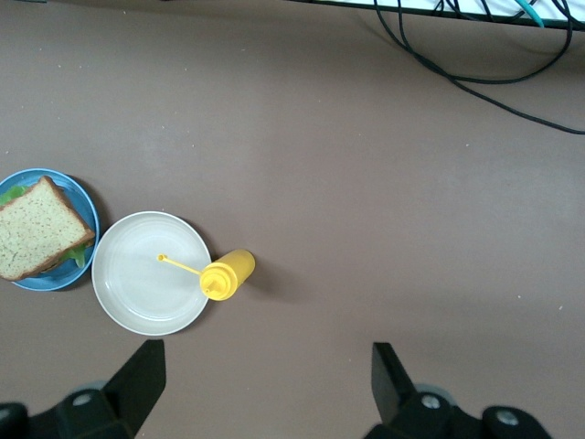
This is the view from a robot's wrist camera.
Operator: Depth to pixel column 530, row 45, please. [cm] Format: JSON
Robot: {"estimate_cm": 52.3}
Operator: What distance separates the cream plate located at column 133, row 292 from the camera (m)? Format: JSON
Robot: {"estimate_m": 0.580}
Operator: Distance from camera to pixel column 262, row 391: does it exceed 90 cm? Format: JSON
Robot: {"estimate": false}
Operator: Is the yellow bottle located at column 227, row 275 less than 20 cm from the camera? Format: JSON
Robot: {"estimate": false}
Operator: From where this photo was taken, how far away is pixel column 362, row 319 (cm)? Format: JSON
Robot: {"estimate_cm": 56.0}
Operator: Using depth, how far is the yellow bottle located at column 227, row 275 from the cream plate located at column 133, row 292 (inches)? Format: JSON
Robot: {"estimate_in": 9.7}
